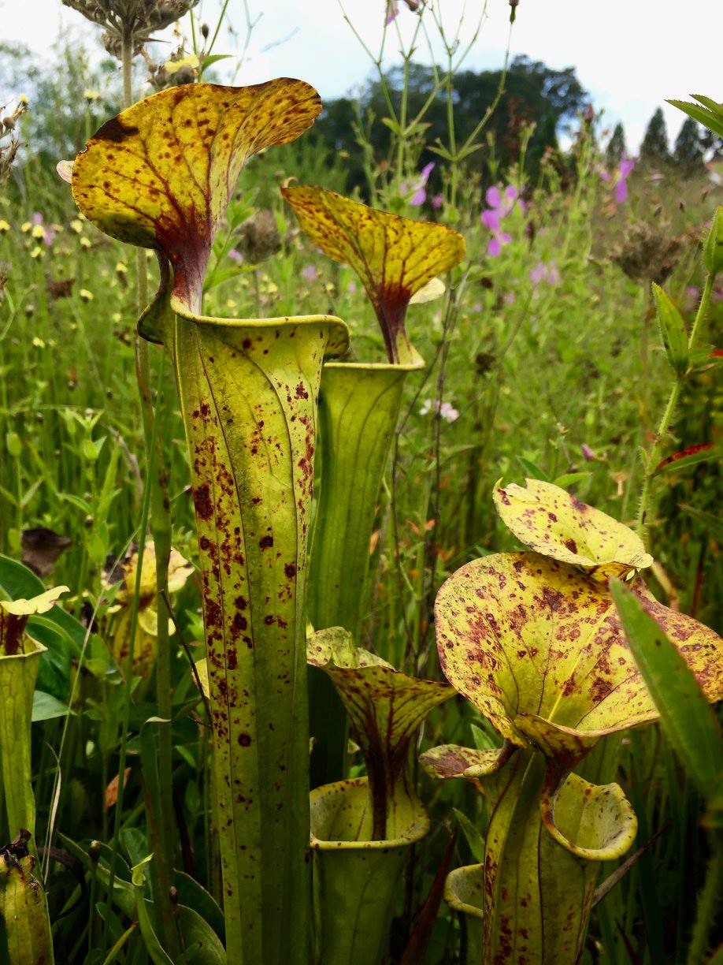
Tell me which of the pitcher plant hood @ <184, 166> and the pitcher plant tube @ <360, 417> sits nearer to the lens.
the pitcher plant hood
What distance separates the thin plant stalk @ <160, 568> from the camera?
68.1 centimetres
